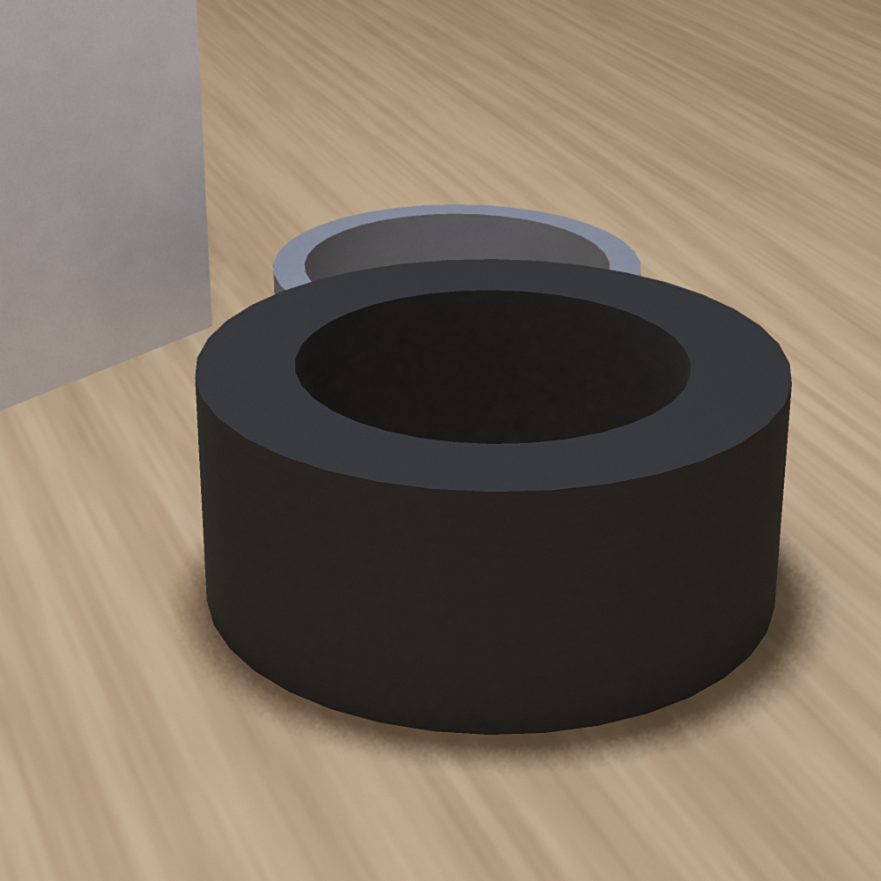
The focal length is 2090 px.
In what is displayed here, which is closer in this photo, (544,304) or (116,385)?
(544,304)

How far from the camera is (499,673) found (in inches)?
14.39

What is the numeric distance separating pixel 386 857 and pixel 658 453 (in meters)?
0.084

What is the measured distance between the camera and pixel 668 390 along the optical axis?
1.375 ft

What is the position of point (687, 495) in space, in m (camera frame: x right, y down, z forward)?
(0.043, 0.010, 0.363)

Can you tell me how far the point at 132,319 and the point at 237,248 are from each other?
8.4 centimetres

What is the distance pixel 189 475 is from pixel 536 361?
0.084m

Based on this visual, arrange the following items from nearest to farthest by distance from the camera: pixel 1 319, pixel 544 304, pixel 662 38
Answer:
pixel 544 304 → pixel 1 319 → pixel 662 38

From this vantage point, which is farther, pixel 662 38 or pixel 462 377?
pixel 662 38

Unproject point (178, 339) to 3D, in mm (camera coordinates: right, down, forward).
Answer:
(-67, -26, 539)

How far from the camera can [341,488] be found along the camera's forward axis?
0.358m

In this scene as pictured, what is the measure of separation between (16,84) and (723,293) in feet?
0.661

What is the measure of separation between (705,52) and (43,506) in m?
0.431

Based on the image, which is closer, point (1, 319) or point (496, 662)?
point (496, 662)

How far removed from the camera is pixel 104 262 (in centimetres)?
51.1

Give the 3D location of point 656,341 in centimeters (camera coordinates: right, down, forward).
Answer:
(4.3, -2.0, 42.0)

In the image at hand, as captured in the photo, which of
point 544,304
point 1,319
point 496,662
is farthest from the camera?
point 1,319

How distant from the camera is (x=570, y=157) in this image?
2.237ft

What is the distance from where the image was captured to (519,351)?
0.442 meters

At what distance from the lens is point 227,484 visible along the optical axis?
1.249 ft

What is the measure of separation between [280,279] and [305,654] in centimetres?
15.5

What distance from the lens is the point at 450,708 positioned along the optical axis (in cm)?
36.9

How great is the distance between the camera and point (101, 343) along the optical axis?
0.518m
